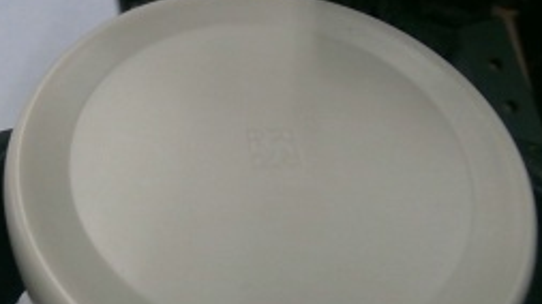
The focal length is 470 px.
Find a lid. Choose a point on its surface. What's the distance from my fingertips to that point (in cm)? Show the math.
Where the fingertips would meet: at (243, 174), depth ≈ 10.8 cm
Lid: at (271, 213), depth ≈ 7.5 cm
Forward = object depth - fingertip depth = 7.5 - 10.8 = -3.3 cm
Right of the fingertips ≈ 0.3 cm
Down from the fingertips ≈ 0.8 cm
Total distance = sqrt(forward^2 + right^2 + down^2) = sqrt((-3.3)^2 + 0.3^2 + 0.8^2) = 3.4 cm
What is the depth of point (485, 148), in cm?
8.5
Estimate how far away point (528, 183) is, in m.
0.08
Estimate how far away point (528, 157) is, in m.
0.09
